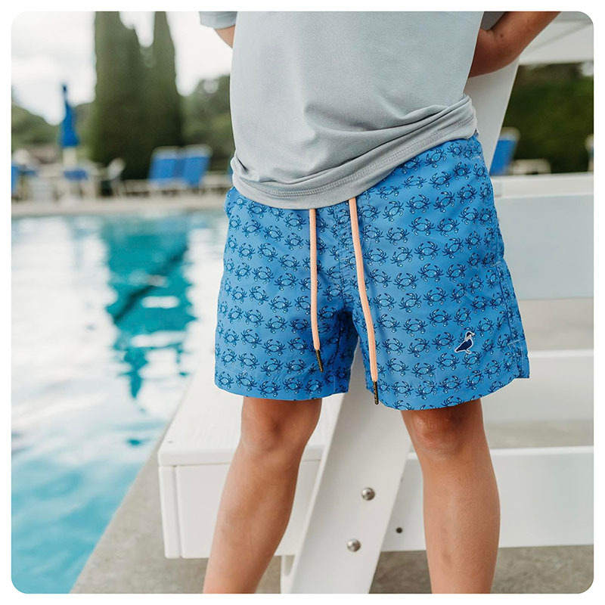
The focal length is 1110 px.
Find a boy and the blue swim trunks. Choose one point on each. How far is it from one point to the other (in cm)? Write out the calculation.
Boy: pixel (364, 265), depth ≈ 127.4 cm
Blue swim trunks: pixel (398, 296), depth ≈ 126.2 cm
Difference in the image plane ≈ 5.2 cm
Depth difference = 127.4 - 126.2 = 1.2 cm
Straight-line distance = √(difference in the image plane² + depth difference²) = √(5.2² + 1.2²) = 5.3 cm
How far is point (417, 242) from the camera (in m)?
1.252
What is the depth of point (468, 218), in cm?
125.2
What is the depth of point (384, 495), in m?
1.510
